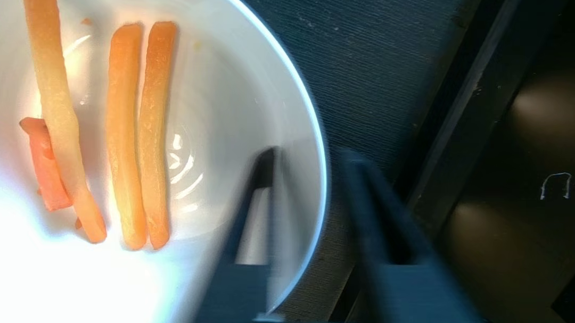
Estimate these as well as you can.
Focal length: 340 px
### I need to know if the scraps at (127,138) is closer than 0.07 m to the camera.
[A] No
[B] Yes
A

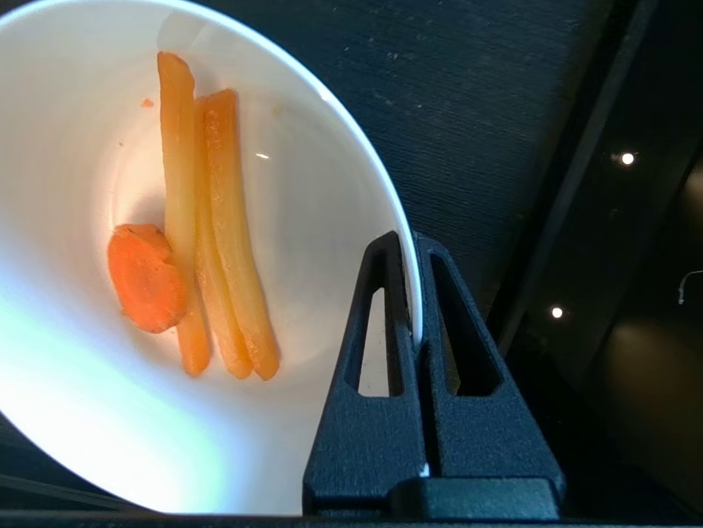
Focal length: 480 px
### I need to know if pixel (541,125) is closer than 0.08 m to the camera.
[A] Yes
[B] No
B

